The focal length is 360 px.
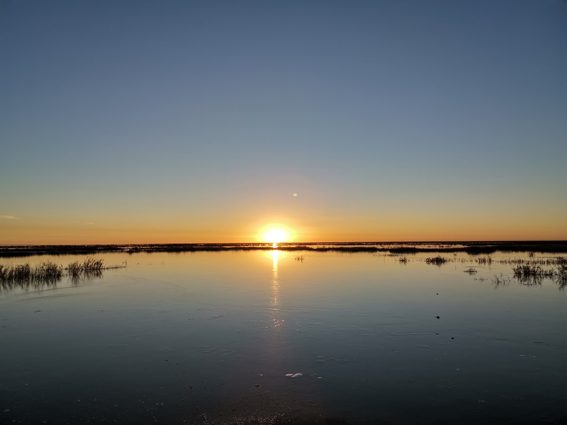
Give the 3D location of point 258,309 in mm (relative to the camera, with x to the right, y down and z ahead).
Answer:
(-1112, 4290, 15797)

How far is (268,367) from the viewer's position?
29.7ft

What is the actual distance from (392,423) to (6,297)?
22488 millimetres

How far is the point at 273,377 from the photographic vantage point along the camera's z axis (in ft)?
27.6

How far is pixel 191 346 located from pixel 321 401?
5.08 meters

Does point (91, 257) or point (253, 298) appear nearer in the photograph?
point (253, 298)

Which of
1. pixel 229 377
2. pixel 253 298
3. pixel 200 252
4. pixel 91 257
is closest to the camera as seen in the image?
pixel 229 377

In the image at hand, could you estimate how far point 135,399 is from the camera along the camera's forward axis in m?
7.41

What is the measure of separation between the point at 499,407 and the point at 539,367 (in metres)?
2.96

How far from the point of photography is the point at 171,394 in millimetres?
7598

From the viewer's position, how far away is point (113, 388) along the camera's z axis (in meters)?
7.96

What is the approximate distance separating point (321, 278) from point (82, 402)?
2024 cm

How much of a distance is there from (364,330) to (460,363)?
3533 mm

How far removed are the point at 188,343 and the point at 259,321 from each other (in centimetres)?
335

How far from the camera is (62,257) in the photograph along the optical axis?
5191 centimetres

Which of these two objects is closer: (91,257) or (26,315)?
(26,315)

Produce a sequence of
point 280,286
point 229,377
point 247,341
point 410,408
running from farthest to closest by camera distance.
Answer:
point 280,286 → point 247,341 → point 229,377 → point 410,408

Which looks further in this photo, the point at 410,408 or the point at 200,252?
the point at 200,252

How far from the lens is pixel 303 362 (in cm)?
937

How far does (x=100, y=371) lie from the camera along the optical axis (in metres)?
8.98

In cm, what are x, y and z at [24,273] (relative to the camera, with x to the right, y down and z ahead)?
(-2016, 473, 2784)

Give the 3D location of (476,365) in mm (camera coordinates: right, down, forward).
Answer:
(4897, 3890, 9102)

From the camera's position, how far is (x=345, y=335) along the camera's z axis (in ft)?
38.4
